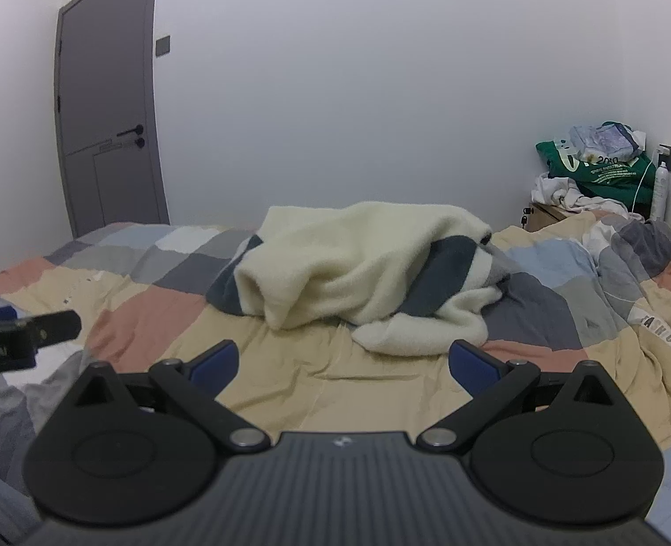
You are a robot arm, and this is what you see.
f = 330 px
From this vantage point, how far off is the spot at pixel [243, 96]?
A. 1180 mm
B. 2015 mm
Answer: A
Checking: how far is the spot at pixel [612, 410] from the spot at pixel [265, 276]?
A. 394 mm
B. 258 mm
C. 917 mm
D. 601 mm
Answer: A
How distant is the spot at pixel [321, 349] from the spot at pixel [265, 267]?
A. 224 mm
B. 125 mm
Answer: B
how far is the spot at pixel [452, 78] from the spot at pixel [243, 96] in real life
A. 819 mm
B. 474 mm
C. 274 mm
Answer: A
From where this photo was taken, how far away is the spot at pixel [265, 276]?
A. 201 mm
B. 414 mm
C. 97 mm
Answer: B
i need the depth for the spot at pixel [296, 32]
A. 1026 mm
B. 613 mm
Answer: A
